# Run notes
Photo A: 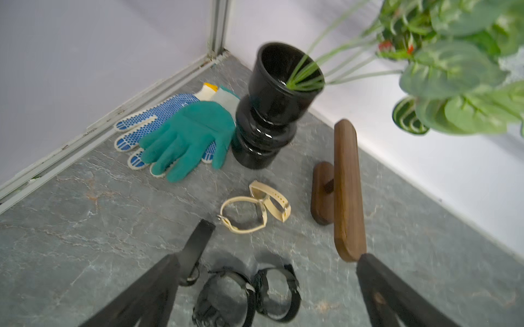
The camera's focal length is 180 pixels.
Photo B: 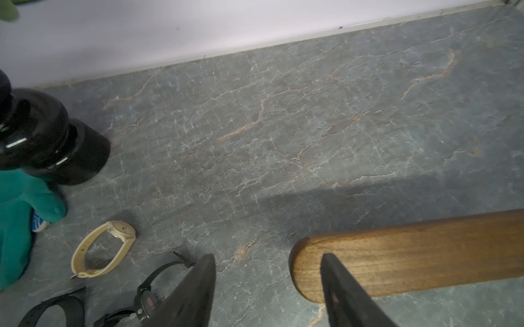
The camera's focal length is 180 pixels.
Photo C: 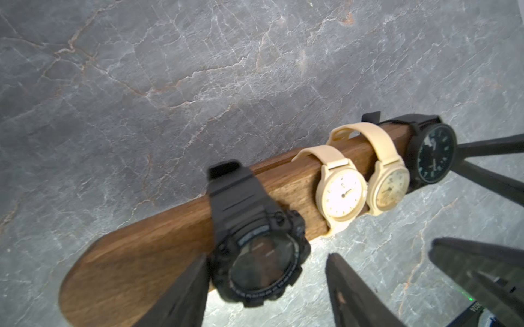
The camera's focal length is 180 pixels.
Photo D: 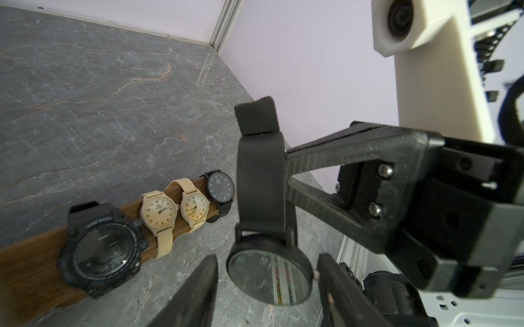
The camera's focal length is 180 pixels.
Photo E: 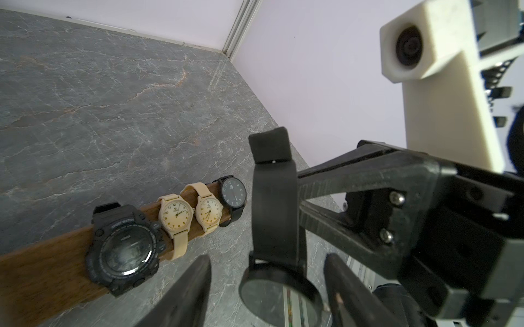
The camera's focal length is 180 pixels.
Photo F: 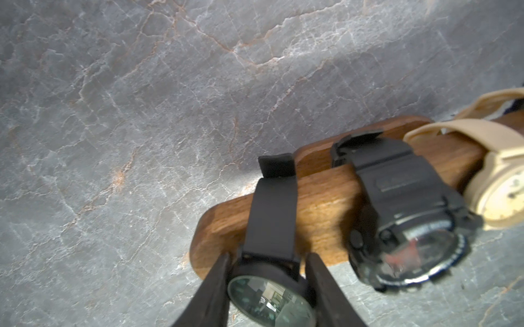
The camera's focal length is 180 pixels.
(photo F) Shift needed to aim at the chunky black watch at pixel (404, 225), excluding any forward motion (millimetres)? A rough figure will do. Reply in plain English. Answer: For the TCP to aim directly at the chunky black watch at pixel (404, 225), the required in-plane correction is 52 mm right and 37 mm up.
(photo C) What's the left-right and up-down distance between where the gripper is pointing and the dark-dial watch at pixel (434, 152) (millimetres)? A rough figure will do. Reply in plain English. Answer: In the wrist camera view, aligning the jaws with the dark-dial watch at pixel (434, 152) takes a move of 114 mm right and 37 mm up.
